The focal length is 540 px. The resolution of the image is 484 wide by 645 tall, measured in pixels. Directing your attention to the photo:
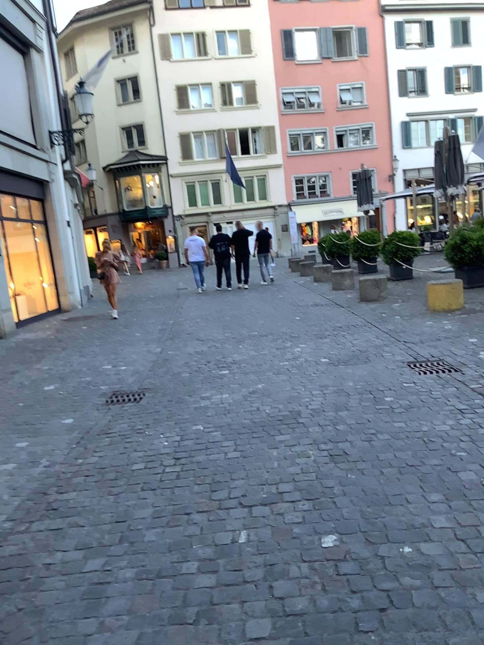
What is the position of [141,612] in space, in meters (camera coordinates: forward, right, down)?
(1.97, -0.36, 1.09)

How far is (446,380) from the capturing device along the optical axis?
4527 millimetres

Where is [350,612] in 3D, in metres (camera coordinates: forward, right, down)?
(1.83, 0.37, 1.01)

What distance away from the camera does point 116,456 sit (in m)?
3.57

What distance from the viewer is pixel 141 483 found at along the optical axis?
3074mm

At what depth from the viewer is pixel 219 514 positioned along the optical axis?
8.54 feet

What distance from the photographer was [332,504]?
8.42ft

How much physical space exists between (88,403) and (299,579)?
3.32 meters

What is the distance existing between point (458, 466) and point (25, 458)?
2.78 meters

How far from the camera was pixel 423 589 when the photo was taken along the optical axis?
74.6 inches

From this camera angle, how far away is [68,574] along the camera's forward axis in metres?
2.26

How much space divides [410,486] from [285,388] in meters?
2.11

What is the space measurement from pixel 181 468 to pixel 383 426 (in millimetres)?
1357

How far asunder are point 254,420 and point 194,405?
2.51 ft

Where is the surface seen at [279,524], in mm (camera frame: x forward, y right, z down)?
(2436, 176, 946)

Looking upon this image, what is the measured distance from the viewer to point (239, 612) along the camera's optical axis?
6.23 ft

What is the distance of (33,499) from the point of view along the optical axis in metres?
3.06
